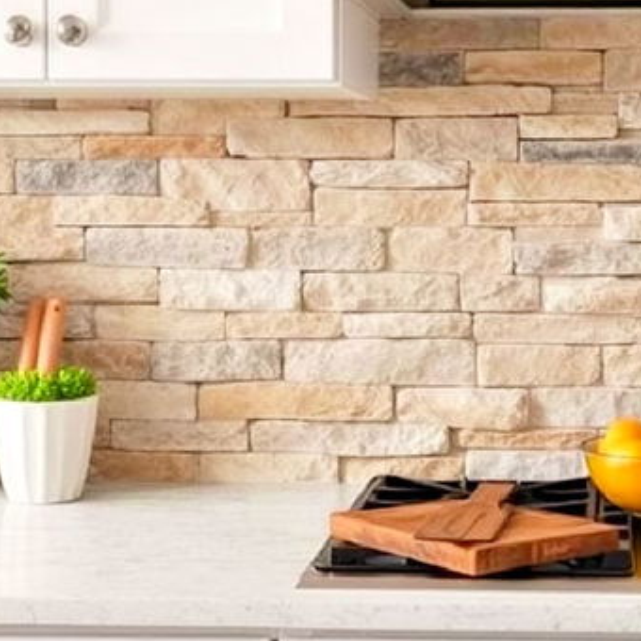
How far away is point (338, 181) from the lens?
8.26 ft

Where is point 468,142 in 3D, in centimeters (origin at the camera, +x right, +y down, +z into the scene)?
(22, -26, 249)

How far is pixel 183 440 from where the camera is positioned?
2567mm

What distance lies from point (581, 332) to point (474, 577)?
691mm

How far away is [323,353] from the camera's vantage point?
2536mm

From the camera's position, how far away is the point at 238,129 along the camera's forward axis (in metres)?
2.53

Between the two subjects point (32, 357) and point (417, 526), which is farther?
point (32, 357)

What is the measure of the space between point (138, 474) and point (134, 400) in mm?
110

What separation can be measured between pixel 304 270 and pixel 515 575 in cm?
76

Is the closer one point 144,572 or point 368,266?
point 144,572

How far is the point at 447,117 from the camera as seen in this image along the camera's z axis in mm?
2496

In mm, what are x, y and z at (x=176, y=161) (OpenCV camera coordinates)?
(-213, -236, 2539)

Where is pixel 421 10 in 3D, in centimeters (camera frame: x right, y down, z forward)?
(14, -44, 243)

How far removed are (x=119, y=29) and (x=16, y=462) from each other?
2.01 feet

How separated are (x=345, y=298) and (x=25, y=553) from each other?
670 millimetres

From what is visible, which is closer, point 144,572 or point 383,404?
point 144,572

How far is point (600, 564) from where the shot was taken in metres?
1.92

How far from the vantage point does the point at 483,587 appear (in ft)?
6.10

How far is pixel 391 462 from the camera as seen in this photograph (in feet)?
8.33

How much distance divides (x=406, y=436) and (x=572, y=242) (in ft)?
1.23

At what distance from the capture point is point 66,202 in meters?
2.56
